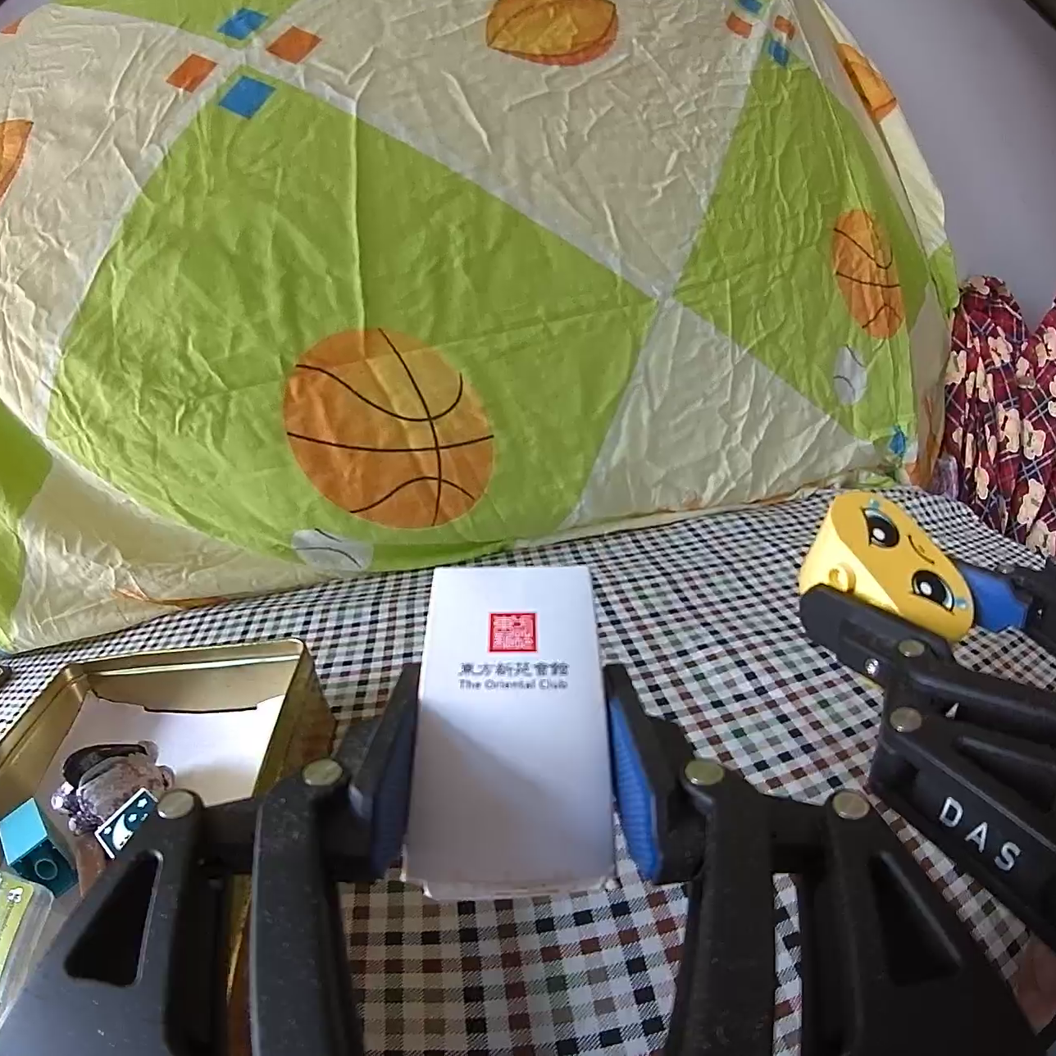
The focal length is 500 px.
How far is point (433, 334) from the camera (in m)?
0.336
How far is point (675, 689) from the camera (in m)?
0.253
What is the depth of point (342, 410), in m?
0.339
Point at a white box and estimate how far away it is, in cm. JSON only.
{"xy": [511, 809], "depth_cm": 8.6}
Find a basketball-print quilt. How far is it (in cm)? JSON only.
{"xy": [242, 291], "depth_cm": 28.6}
